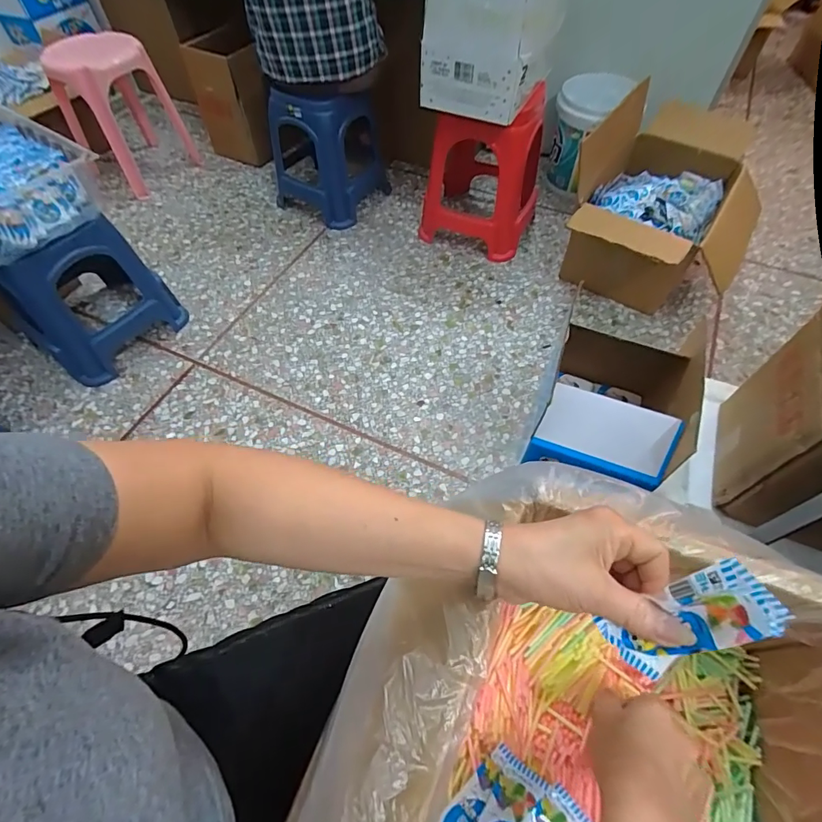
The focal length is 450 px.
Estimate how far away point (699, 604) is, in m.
0.249
